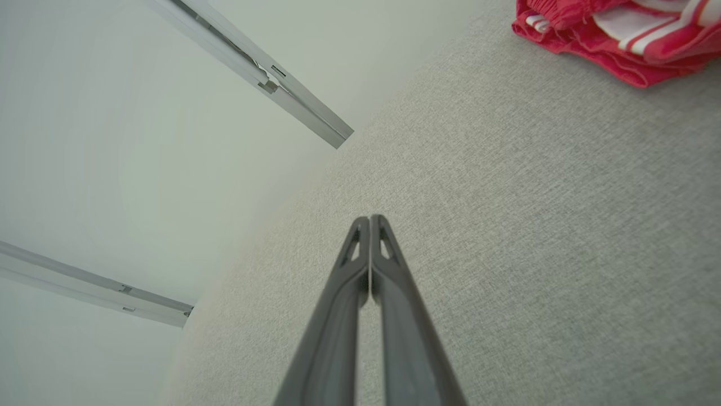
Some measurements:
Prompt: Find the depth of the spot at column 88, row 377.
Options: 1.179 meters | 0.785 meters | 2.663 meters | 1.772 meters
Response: 0.785 meters

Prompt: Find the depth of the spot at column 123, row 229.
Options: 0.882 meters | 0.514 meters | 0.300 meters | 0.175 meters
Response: 0.882 meters

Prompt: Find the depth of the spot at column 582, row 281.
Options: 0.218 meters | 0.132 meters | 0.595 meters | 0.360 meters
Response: 0.132 meters

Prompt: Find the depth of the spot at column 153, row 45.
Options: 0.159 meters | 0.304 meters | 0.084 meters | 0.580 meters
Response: 0.580 meters

